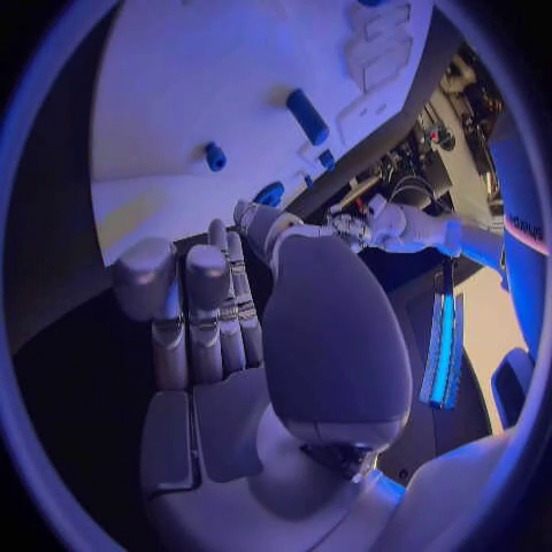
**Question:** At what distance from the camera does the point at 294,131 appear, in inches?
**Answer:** It's 5.7 in away.

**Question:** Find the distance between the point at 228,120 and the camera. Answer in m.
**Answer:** The camera is 0.089 m from the point at 228,120.

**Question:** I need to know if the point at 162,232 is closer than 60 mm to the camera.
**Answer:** no

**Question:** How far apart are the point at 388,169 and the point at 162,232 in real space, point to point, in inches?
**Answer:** About 62.2 in, straight-line.

